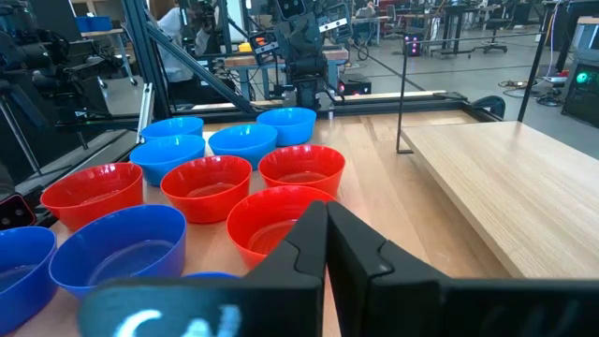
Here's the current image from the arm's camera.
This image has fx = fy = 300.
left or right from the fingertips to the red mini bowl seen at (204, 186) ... Left.
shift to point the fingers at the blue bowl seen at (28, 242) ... 28.7 cm to the left / 12.2 cm down.
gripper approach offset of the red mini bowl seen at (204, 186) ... 30.7 cm.
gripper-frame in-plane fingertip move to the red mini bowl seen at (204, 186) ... 15.1 cm to the left / 12.4 cm down.
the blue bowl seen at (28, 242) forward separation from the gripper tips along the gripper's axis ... 16.2 cm.
